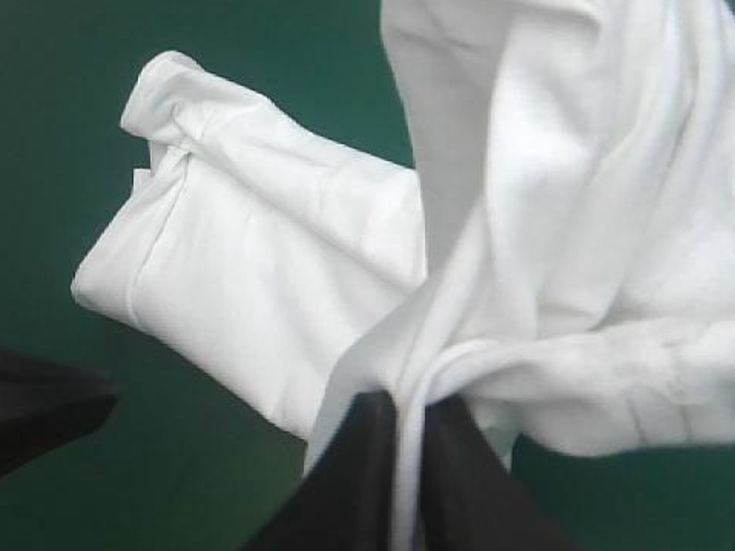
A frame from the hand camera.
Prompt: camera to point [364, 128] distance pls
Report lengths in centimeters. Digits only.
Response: 43.2

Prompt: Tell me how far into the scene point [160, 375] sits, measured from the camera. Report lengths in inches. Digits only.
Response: 17.6

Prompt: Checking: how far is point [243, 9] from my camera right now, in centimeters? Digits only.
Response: 51.2

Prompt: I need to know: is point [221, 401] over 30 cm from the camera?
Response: Yes

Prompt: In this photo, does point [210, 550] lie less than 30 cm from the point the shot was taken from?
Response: No

